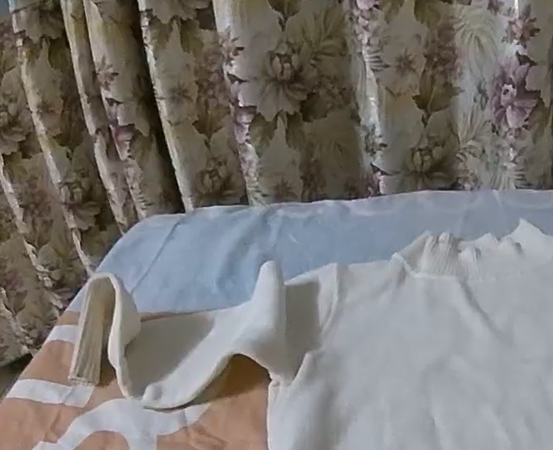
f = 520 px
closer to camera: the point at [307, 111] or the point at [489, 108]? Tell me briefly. Closer: the point at [489, 108]
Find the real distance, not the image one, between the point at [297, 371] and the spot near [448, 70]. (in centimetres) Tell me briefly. It comes to 62.9 centimeters.
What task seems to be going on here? Probably folding a garment
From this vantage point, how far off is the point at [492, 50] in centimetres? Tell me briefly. I'd say 72.5 centimeters.
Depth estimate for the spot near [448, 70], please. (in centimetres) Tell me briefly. Somewhere near 82.8 centimeters.
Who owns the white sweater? The photo can't show who owns it.
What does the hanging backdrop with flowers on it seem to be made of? Fabric
